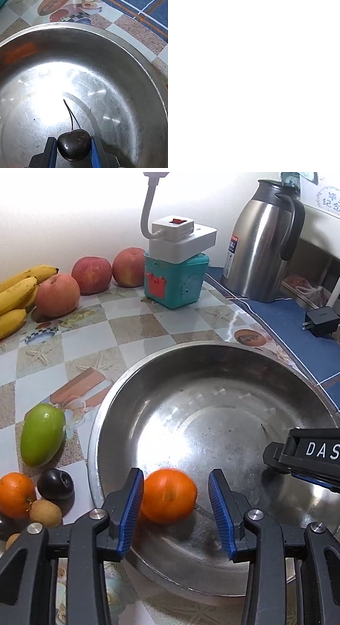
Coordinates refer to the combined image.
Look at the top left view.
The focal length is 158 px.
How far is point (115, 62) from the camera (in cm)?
13.0
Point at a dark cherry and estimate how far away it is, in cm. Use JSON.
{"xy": [74, 146], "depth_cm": 11.6}
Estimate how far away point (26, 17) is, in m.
0.201
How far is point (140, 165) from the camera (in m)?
0.118
